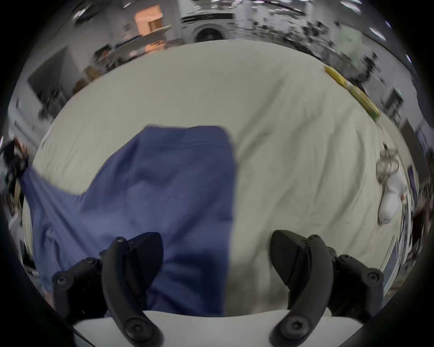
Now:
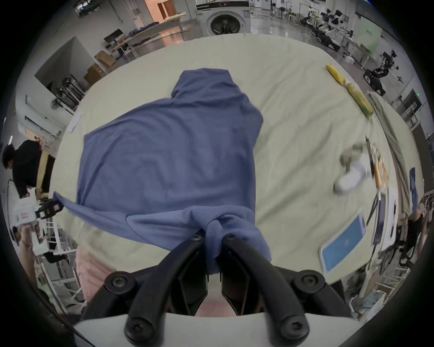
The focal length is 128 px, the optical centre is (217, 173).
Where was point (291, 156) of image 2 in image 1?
[334, 184]
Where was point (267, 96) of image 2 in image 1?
[275, 89]
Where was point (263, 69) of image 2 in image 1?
[261, 63]
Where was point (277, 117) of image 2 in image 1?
[298, 117]
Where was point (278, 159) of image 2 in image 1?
[318, 193]
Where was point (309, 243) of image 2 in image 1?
out of view
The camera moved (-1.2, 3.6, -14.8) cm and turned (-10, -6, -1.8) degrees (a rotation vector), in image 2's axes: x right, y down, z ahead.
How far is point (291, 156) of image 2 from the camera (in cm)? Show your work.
Same point in image 1: (334, 184)
Lens distortion: too large to triangulate
Estimated depth ≈ 24.0 cm
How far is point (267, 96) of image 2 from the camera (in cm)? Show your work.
Same point in image 1: (275, 89)
Lens distortion: too large to triangulate
Estimated depth ≈ 28.5 cm
